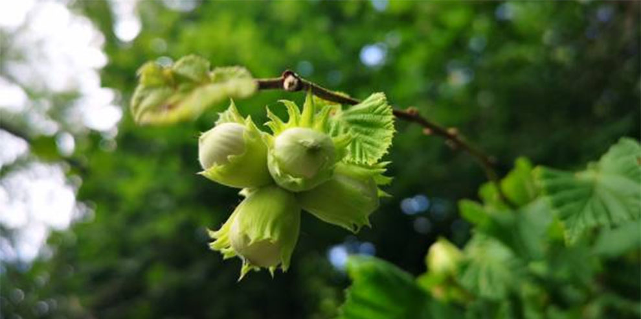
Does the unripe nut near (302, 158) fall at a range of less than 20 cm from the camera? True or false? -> False
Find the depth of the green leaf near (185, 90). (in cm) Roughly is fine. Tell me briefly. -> Maybe 25 cm.
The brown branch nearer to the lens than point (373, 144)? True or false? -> False
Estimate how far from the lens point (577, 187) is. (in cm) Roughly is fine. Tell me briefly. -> About 36 cm from the camera.
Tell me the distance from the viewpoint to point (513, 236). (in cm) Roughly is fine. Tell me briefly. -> About 44 cm from the camera.
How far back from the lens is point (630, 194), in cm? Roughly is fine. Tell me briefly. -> Depth: 34 cm.
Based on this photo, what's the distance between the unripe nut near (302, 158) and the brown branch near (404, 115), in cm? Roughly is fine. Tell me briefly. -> approx 7 cm
